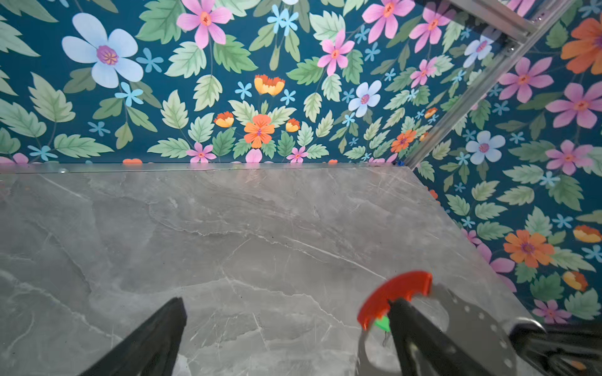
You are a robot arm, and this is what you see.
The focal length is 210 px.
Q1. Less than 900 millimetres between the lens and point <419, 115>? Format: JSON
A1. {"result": true}

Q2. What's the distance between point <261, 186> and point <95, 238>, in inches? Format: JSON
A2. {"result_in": 11.4}

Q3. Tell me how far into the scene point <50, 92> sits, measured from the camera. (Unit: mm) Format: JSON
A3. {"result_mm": 312}

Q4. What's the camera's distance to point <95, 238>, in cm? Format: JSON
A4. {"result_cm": 31.6}

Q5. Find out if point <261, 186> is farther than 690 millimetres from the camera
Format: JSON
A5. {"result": false}

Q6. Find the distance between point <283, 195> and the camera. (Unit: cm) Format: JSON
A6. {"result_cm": 48.2}

